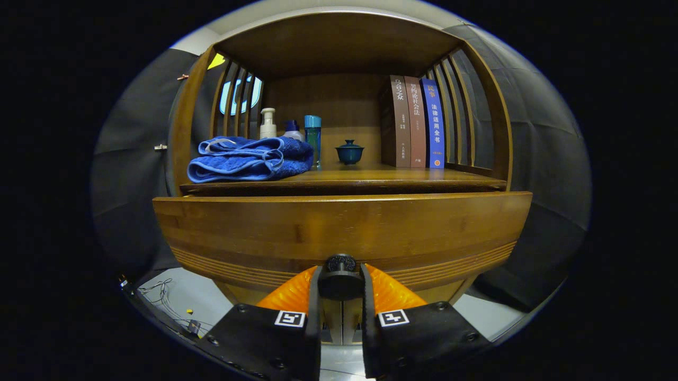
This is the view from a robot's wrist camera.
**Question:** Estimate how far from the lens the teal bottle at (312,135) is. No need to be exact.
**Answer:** approx. 377 mm

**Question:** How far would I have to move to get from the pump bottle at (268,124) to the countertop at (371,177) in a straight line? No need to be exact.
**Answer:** approx. 335 mm

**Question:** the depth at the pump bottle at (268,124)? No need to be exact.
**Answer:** approx. 372 mm

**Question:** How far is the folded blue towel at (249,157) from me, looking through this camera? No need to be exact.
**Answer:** approx. 195 mm

